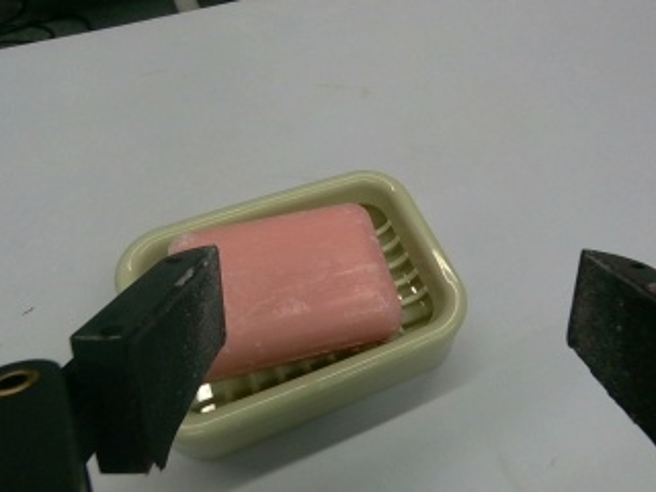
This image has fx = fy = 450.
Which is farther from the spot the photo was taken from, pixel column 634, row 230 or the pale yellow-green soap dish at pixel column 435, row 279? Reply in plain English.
Pixel column 634, row 230 is further away.
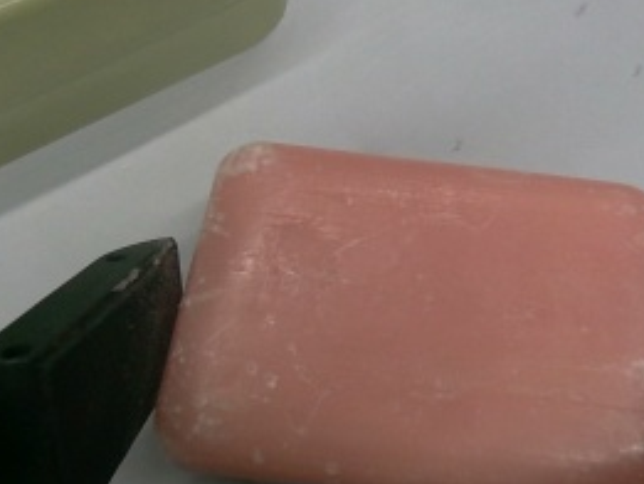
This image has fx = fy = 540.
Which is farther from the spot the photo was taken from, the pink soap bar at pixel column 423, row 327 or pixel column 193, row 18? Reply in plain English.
Pixel column 193, row 18 is further away.
